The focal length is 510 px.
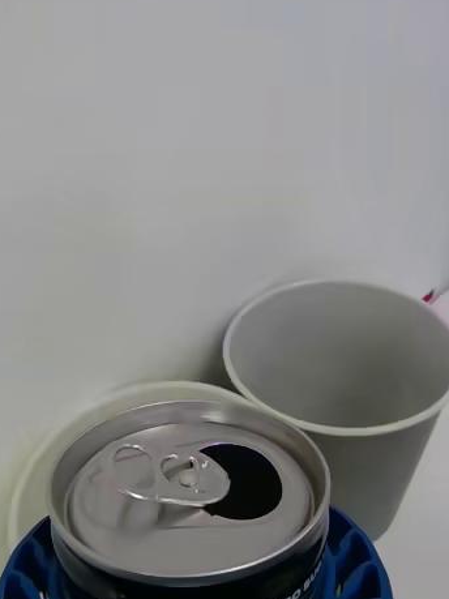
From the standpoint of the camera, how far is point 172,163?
1.286 feet

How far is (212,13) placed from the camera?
0.368 metres

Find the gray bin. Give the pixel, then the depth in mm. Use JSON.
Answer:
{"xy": [343, 369], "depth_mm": 581}

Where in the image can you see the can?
[195,557]

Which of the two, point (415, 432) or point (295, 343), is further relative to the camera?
point (295, 343)

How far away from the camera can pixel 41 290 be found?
350mm

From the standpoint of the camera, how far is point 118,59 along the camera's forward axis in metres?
0.331

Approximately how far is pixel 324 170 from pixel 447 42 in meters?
0.217

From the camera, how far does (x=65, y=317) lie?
372 mm

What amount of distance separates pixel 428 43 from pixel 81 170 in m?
0.420

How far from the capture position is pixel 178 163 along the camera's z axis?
0.395m

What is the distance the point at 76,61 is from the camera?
0.313 metres

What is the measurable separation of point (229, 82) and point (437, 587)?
1.652 ft

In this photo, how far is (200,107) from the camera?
15.38 inches

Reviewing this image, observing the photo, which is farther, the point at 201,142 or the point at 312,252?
the point at 312,252

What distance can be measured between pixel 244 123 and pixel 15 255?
21.3 cm

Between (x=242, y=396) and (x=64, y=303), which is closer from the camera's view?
(x=64, y=303)

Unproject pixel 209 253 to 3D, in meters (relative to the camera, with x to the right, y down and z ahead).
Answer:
(-0.014, -0.040, 0.456)

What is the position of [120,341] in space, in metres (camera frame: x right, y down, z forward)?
(-0.086, 0.035, 0.420)
